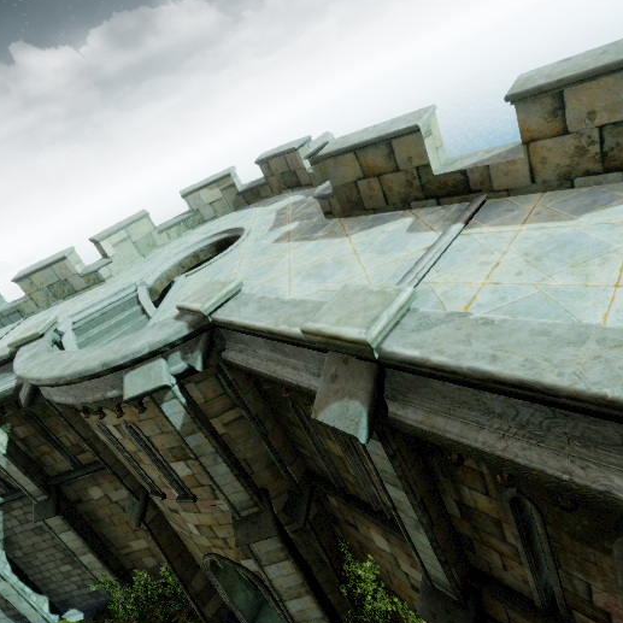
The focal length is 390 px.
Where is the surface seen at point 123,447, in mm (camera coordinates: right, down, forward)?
(-4270, 3046, 8822)

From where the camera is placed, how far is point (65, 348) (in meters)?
10.2

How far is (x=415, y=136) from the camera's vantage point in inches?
245

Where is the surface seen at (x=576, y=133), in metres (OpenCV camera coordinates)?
(3.37, -2.29, 4.89)

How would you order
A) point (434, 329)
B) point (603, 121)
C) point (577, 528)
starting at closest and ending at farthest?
point (434, 329), point (577, 528), point (603, 121)

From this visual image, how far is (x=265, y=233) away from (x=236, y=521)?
22.4 ft

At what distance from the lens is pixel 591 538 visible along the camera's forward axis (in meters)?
4.00

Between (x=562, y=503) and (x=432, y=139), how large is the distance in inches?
209

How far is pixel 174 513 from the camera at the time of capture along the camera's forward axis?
10.1 metres

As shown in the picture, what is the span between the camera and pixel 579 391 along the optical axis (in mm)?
2693

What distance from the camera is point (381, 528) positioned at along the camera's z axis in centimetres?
734

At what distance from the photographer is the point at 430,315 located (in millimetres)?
3991

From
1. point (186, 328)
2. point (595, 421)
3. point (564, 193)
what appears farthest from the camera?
point (186, 328)

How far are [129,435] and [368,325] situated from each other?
22.3 feet

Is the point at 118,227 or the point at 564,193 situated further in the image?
the point at 118,227

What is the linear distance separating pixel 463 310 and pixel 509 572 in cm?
396

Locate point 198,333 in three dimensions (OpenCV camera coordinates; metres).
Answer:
(-1.99, 0.36, 6.71)

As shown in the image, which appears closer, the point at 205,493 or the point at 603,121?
the point at 603,121

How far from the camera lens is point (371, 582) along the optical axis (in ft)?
30.5

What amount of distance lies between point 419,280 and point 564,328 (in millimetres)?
1938

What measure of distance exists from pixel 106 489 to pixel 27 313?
6.87 meters

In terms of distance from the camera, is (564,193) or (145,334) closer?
(564,193)

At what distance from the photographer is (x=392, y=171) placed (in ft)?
22.7
